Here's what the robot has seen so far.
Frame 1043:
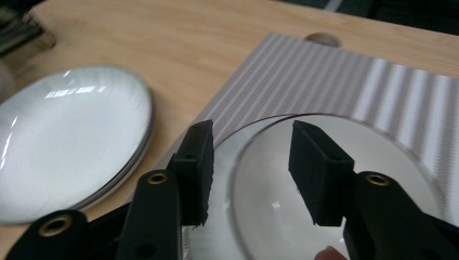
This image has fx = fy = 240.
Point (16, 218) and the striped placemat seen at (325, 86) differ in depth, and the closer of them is point (16, 218).
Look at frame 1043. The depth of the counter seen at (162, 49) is 35.3 cm.
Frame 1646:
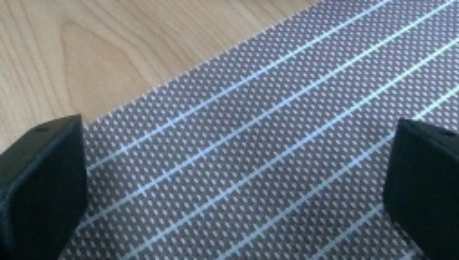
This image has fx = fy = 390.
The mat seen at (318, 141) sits 11.4 cm from the camera.
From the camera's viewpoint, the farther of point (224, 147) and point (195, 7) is point (195, 7).
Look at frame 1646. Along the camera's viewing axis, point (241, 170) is 10.7 cm out.
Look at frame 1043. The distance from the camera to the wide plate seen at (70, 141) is 24.9 cm.
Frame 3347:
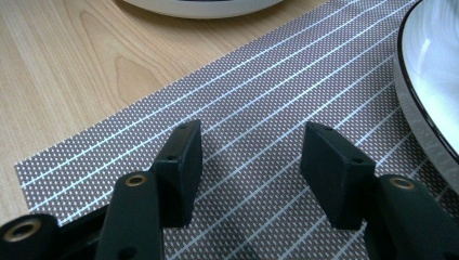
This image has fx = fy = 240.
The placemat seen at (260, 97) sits 13.0 cm from the camera.
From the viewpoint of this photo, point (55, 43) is 15.2 cm away.
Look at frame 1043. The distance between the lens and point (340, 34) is 33.8 cm.
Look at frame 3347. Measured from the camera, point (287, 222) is 9.7 cm away.
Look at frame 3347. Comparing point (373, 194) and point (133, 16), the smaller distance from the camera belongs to point (373, 194).
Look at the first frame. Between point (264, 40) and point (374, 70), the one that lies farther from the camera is point (264, 40).
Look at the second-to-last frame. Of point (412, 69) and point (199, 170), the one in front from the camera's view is point (199, 170).
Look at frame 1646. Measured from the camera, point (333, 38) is 13.2 cm away.
